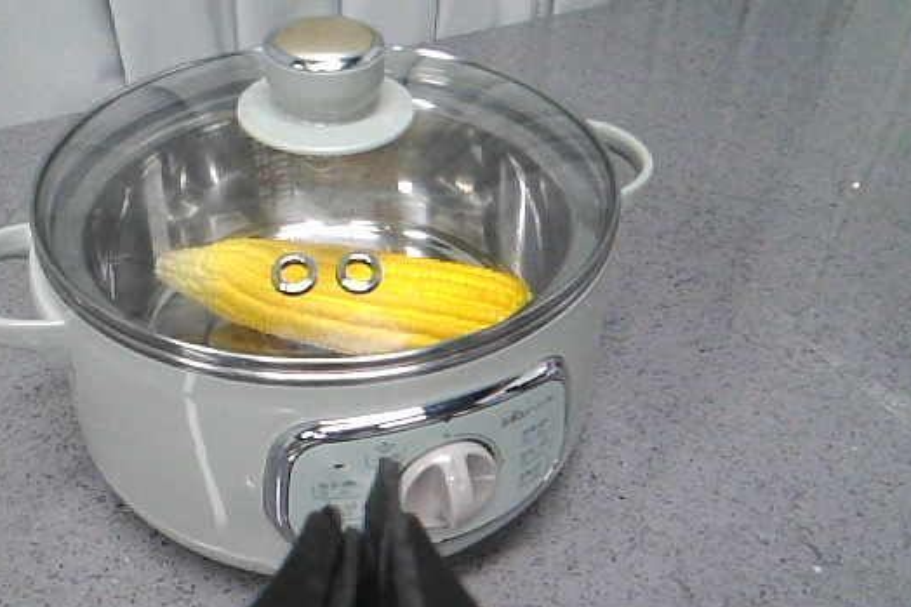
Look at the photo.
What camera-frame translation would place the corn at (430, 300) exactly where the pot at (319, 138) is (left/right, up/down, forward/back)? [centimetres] 4.5 centimetres left; 5.5 centimetres up; 5.0 centimetres back
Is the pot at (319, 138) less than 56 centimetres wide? Yes
